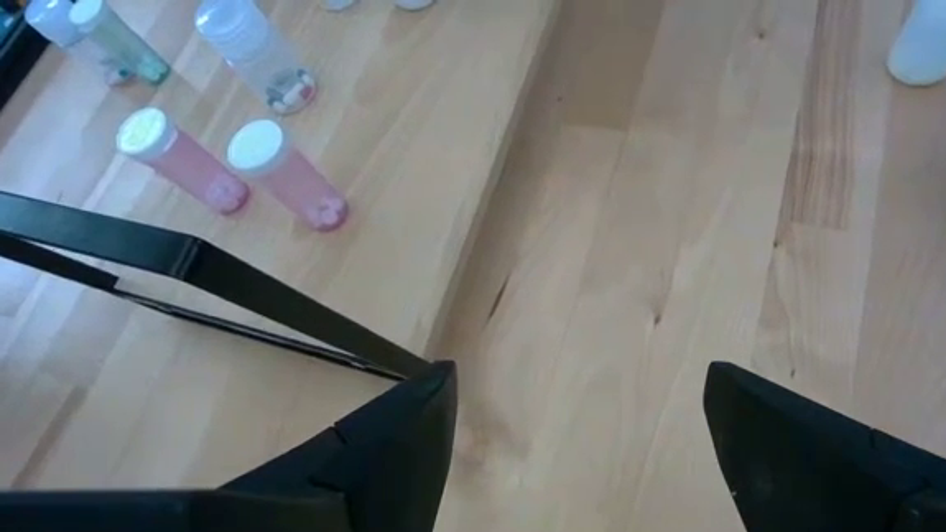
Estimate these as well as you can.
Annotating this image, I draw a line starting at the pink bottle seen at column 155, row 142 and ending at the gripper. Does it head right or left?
right
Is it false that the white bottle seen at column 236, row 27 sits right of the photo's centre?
yes
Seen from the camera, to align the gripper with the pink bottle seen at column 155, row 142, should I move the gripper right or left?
left
